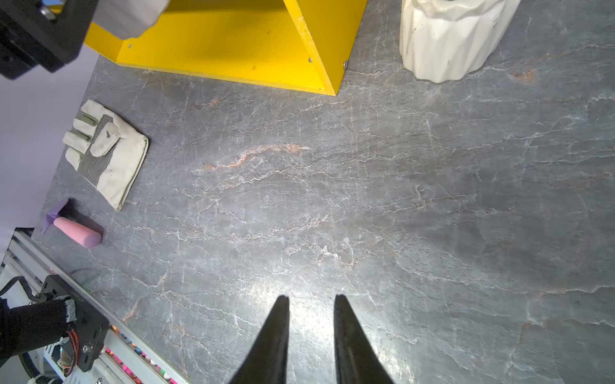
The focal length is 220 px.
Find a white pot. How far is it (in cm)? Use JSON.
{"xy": [451, 32], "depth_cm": 17.1}
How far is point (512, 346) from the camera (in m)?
0.17
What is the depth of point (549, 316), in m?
0.17
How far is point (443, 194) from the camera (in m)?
0.21
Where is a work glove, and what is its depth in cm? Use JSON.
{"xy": [107, 147], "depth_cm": 40.0}
